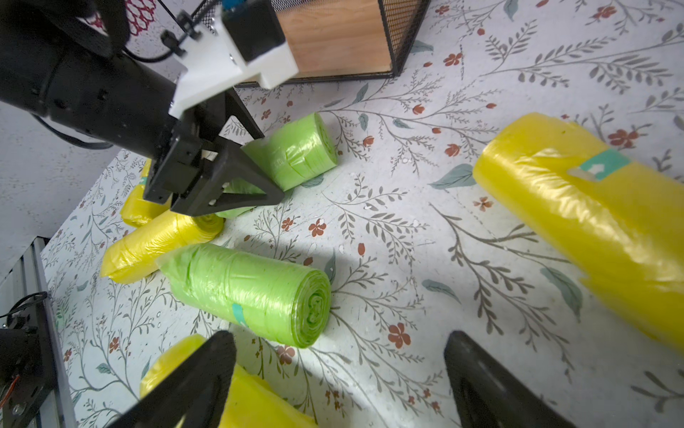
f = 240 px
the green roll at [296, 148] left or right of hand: left
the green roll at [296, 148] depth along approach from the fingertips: 15 cm
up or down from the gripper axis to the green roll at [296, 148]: up
